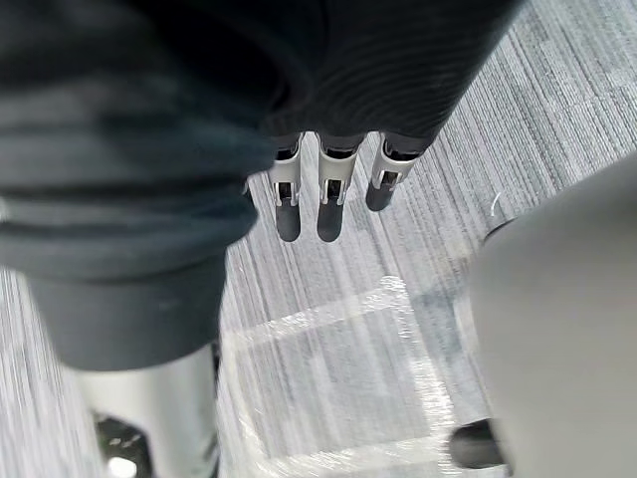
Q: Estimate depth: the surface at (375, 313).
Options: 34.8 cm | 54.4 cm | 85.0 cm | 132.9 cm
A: 54.4 cm
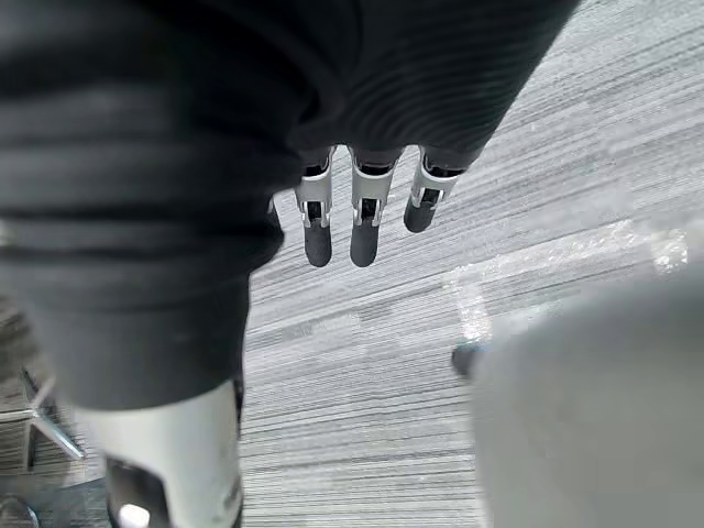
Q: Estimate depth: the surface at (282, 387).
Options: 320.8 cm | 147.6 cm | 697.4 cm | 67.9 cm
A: 67.9 cm
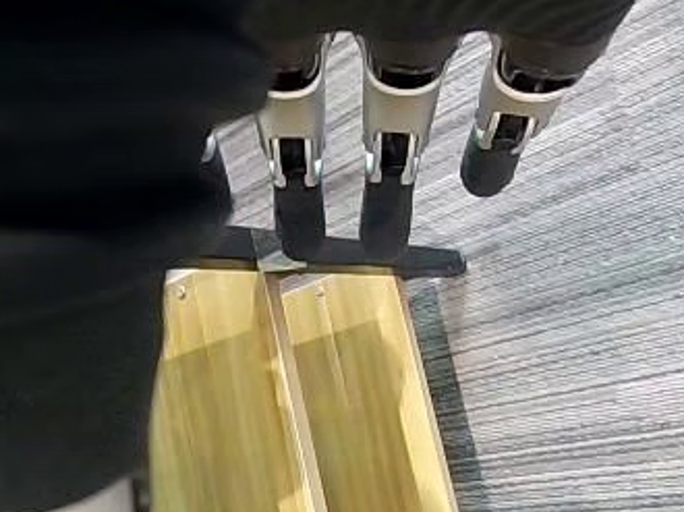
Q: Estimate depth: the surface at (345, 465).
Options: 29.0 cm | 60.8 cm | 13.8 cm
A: 60.8 cm
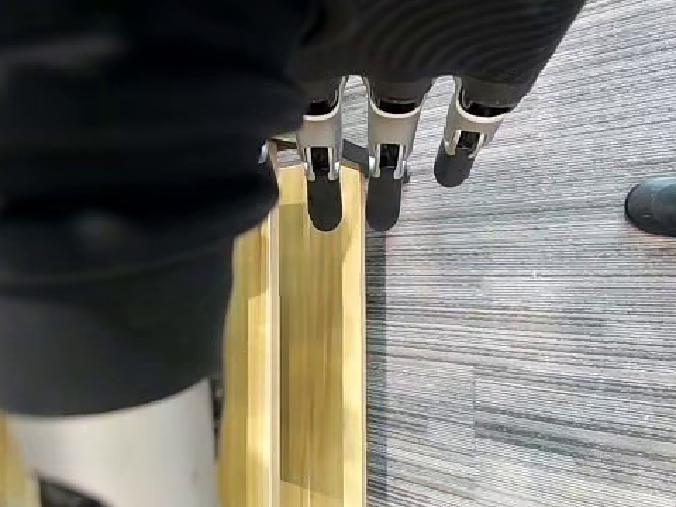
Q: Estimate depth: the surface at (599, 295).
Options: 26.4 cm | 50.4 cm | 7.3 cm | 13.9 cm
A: 50.4 cm
